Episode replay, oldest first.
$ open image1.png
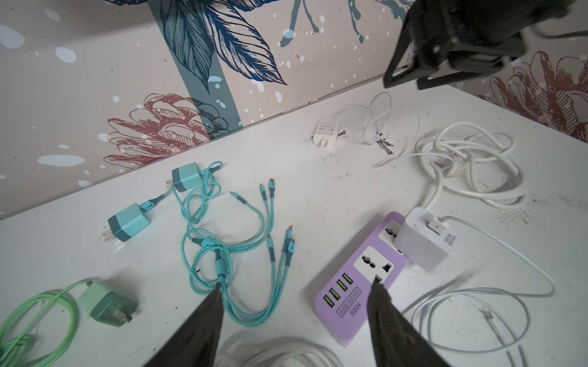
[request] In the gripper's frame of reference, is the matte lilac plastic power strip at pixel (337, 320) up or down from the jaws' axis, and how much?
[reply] 4.9 inches down.
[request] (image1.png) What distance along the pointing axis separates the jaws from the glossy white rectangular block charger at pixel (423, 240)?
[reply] 3.8 inches.
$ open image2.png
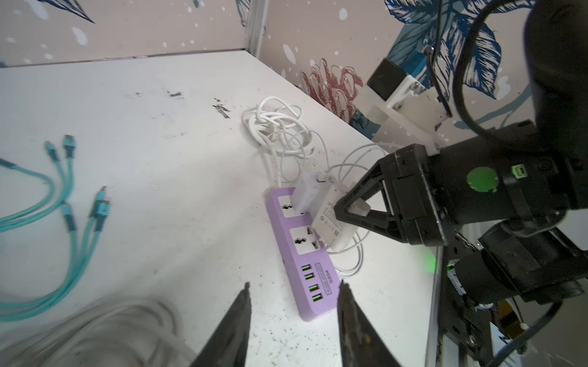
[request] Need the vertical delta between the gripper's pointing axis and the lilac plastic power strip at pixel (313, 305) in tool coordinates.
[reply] 4.9 inches down.
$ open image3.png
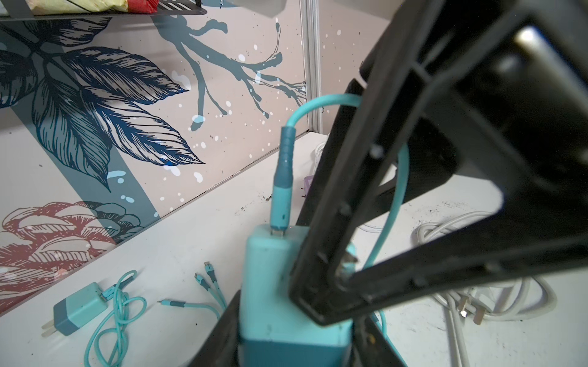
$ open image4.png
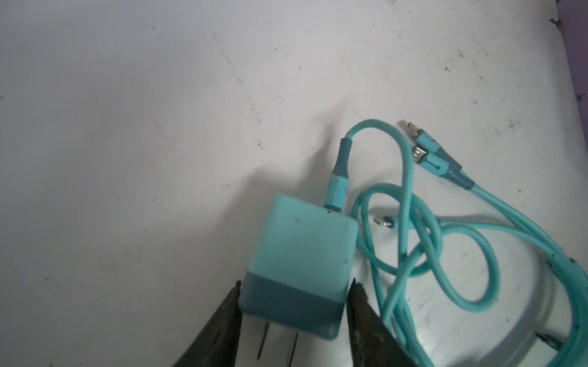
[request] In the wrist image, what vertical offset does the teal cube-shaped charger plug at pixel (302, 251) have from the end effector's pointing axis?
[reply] 1.1 inches up.
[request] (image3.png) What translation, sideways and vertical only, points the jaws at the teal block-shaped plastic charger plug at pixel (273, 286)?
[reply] 0.2 inches left, 1.0 inches up.
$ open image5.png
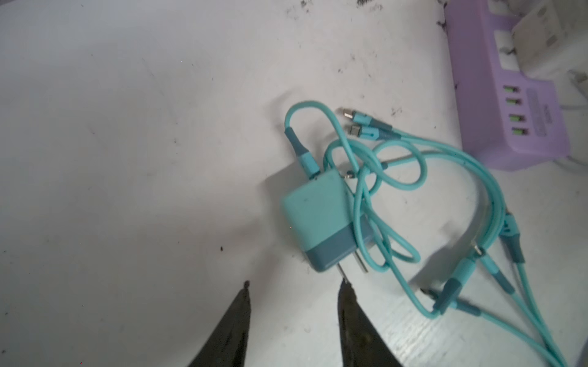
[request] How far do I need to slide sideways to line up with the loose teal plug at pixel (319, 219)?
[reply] 0.6 inches right.
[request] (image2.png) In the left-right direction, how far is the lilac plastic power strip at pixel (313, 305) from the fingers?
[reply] 0.9 inches right.
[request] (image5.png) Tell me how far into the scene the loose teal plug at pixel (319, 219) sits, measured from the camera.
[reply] 4.7 inches.
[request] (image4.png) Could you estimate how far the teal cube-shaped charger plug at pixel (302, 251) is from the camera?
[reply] 3.2 inches.
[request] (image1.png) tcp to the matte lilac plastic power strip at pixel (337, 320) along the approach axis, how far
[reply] 2.5 inches.
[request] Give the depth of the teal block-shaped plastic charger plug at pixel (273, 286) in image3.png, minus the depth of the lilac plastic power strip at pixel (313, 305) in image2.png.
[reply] -6.0 inches.
